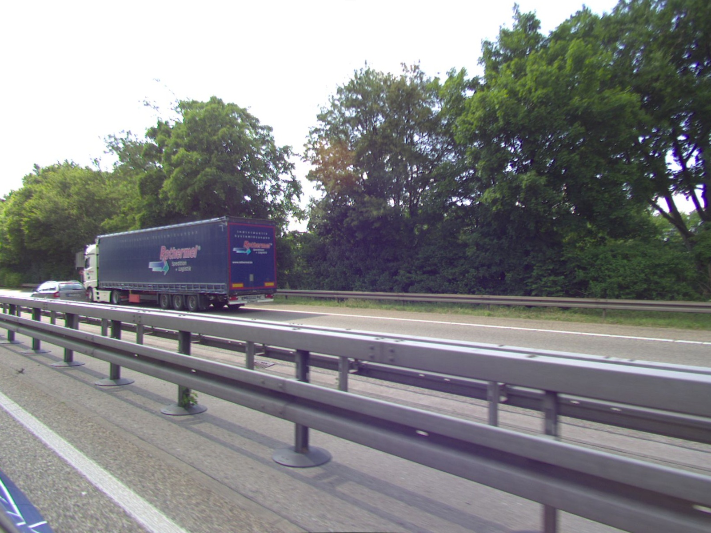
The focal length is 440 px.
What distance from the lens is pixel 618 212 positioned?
637 inches

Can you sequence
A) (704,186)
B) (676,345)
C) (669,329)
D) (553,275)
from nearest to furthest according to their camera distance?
(676,345)
(669,329)
(553,275)
(704,186)

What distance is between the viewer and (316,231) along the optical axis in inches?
1046

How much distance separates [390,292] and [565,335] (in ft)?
40.5

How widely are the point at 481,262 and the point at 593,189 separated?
18.1 feet

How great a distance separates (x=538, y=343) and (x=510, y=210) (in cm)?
934

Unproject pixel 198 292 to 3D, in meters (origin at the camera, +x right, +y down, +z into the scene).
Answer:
(-6.94, 1.12, 19.55)

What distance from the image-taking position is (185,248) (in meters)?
20.2

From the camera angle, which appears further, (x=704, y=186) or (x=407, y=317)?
(x=704, y=186)

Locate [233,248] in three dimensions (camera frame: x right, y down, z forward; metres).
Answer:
(-4.90, -0.70, 17.86)

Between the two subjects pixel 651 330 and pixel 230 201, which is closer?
pixel 651 330

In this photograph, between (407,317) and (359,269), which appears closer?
(407,317)

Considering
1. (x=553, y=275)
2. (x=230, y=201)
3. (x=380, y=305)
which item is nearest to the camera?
(x=553, y=275)

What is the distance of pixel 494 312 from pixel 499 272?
3.03m

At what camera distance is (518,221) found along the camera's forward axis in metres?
18.2

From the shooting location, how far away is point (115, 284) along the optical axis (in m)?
25.1

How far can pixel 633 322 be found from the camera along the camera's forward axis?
533 inches

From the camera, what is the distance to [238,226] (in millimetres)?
17619

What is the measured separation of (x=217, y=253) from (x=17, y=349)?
31.8 ft

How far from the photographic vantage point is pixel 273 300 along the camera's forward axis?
1801 centimetres

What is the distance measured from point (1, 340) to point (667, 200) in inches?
1108

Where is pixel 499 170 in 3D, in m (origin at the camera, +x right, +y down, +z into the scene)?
(5.63, -3.67, 17.39)

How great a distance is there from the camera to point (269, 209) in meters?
36.1
